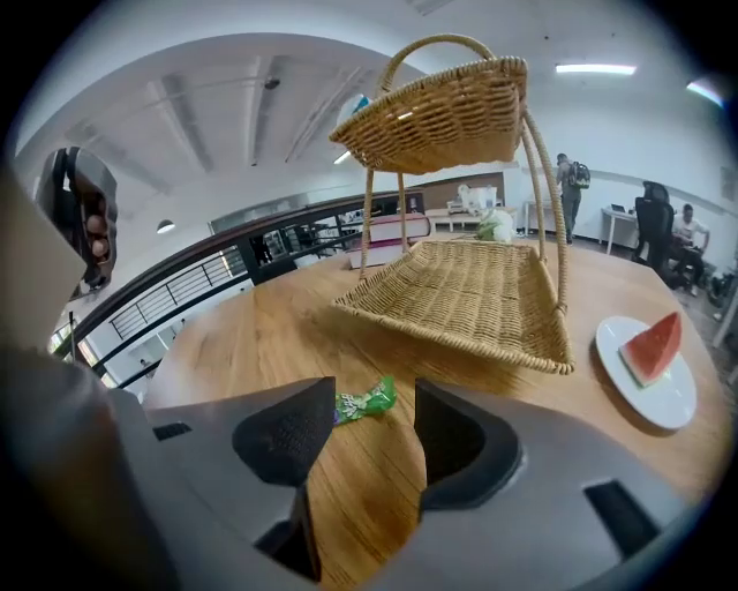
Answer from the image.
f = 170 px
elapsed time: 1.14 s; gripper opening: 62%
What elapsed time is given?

The elapsed time is 1.14 s.

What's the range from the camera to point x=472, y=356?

160 millimeters

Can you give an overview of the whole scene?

A wooden table in a bright indoor space holds a two-tier woven basket, a green wrapped item and a white plate with a watermelon slice. The dark-tipped jaws of a gripper are in the foreground. Behind the table are a railing, desks, a person standing with a backpack and another person sitting.

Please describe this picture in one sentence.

A robot gripper reaches over a wooden table toward a small green wrapped item, with a two-tier wicker basket and a plate of watermelon nearby.

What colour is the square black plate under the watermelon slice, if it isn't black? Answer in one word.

White

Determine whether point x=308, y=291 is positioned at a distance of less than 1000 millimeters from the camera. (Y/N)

Y

